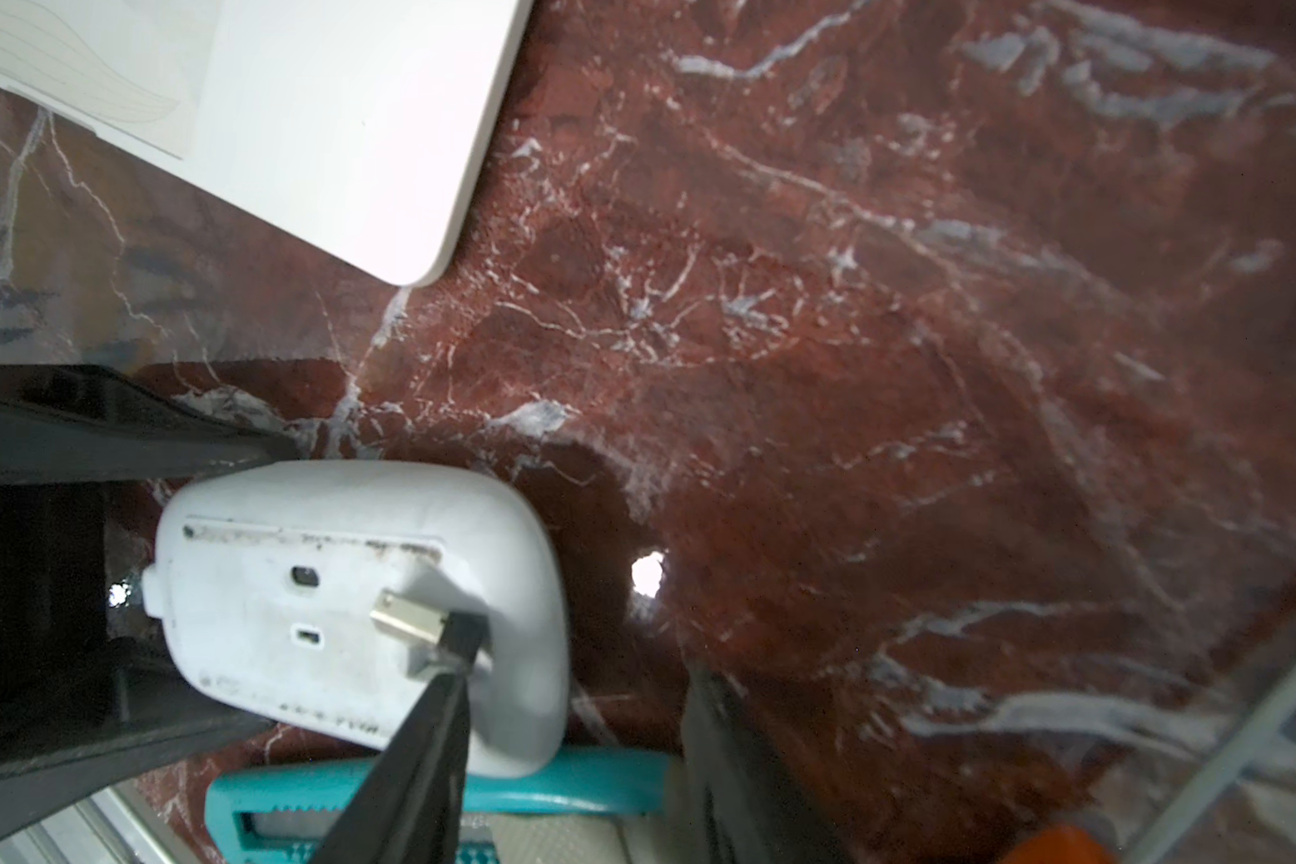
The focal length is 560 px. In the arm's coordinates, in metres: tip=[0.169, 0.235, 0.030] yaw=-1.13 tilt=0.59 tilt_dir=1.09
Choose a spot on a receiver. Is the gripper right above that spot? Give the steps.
Receiver: at (425, 628)
Spot straight below the gripper: (621, 643)
Offset right in the picture ≈ -0.026 m
Offset up in the picture ≈ 0.010 m
Picture right, in the arm's axes = (cos(yaw), sin(yaw)) = (cos(-1.13), sin(-1.13)) = (0.427, -0.904)
Picture up, in the arm's axes = (-sin(yaw), cos(yaw)) = (0.904, 0.427)
Move = offset right × picture right + offset up × picture up = -0.026 × (0.427, -0.904) + 0.010 × (0.904, 0.427) = (-0.002, 0.028) m
Goal = tip + move = (0.169, 0.235) + (-0.002, 0.028) = (0.167, 0.263) m
Distance to move = √((-0.002)² + 0.028²) = 0.028 m
Lined up (within 0.02 m)? 0.028 ≥ 0.02, so no
